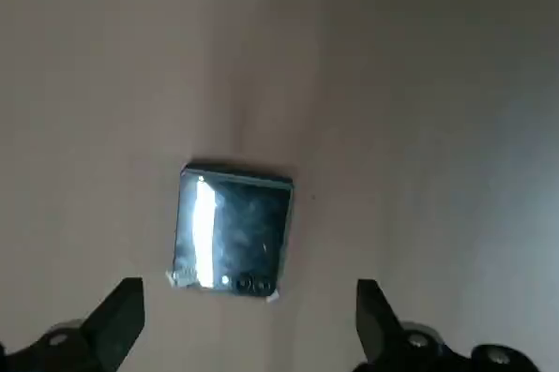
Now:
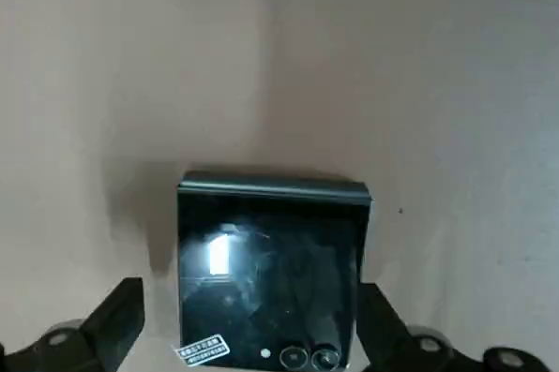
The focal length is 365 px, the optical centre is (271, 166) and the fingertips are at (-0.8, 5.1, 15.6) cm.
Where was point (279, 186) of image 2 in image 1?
[242, 176]
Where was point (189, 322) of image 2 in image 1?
[180, 257]
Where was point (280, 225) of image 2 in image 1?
[241, 200]
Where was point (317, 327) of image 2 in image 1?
[258, 264]
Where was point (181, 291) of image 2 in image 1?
[176, 238]
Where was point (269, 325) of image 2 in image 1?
[229, 262]
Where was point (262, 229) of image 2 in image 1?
[230, 202]
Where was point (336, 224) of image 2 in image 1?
[272, 200]
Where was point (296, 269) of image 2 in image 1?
[248, 228]
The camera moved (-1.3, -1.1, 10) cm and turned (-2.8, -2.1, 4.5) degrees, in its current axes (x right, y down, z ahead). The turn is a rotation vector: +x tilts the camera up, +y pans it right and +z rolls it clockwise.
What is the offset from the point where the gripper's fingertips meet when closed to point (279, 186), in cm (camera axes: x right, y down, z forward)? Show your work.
Match in image 1: (242, 176)
Lens distortion: small
Corrected for the turn = (242, 176) rotated by (2.8, 2.1, -4.5) degrees = (256, 160)
Disparity in y = 160 - 186 = -26 px
Pixels from centre = 160 - 166 = -6 px
Depth = (focal length * move down - pixels from centre * move ahead) / disparity = (365 * (-1.1) - (-6) * 10) / (-26) = (-401.5 - (-60)) / (-26) = -341.5 / (-26) = 13.1 cm
Right of the camera = (x - centre x) * depth / focal length = (279 - 271) * 13.1 / 365 = 0.3 cm
Down from the camera = (y - centre y) * depth / focal length = (186 - 166) * 13.1 / 365 = 0.7 cm
Offset = (right, down, depth) - fingertips = (0.3, 0.7, 13.1) - (-0.8, 5.1, 15.6) = (1.1, -4.4, -2.5) cm
Between the fingers? no
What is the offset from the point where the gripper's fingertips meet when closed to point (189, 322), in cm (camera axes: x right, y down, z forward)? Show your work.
Match in image 1: (180, 257)
Lens distortion: small
Corrected for the turn = (180, 257) rotated by (2.8, 2.1, -4.5) degrees = (202, 244)
Disparity in y = 244 - 322 = -78 px
Pixels from centre = 244 - 166 = 78 px
Depth = (focal length * move down - pixels from centre * move ahead) / disparity = (365 * (-1.1) - 78 * 10) / (-78) = (-401.5 - 780) / (-78) = -1181.5 / (-78) = 15.1 cm
Right of the camera = (x - centre x) * depth / focal length = (189 - 271) * 15.1 / 365 = -3.4 cm
Down from the camera = (y - centre y) * depth / focal length = (322 - 166) * 15.1 / 365 = 6.5 cm
Offset = (right, down, depth) - fingertips = (-3.4, 6.5, 15.1) - (-0.8, 5.1, 15.6) = (-2.6, 1.4, -0.5) cm
Between the fingers? maybe
